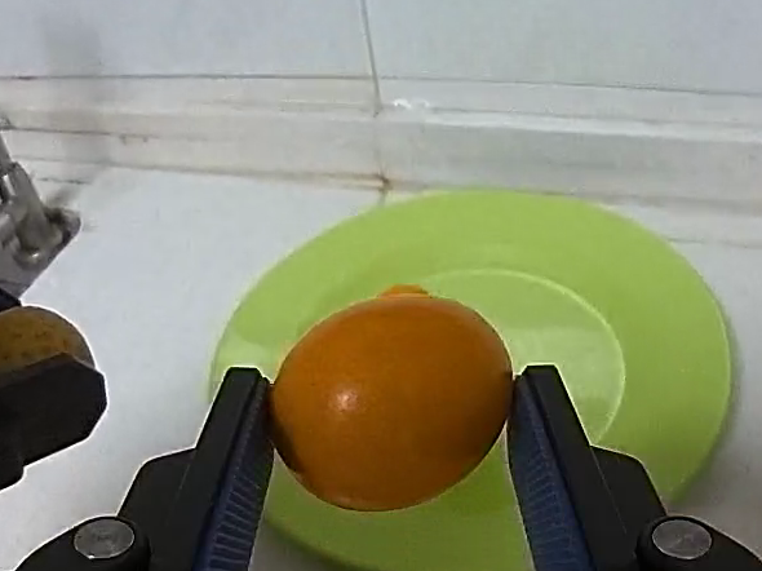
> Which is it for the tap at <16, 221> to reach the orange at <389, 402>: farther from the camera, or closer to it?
closer
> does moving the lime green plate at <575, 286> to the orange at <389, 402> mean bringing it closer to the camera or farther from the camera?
closer
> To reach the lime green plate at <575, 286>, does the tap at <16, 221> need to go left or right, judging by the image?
right
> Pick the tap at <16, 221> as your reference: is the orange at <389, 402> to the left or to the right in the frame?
right
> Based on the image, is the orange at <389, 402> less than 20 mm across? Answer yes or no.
no
